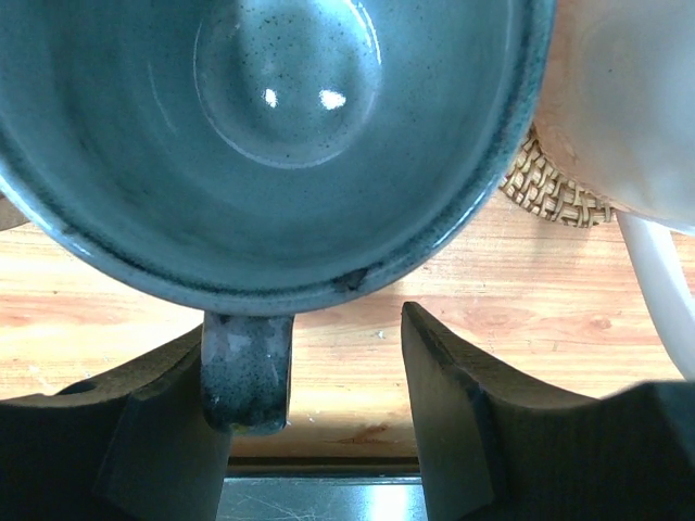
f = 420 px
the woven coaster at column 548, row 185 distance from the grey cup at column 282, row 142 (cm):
9.5
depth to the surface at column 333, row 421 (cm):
18.8
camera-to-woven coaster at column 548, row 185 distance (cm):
15.2
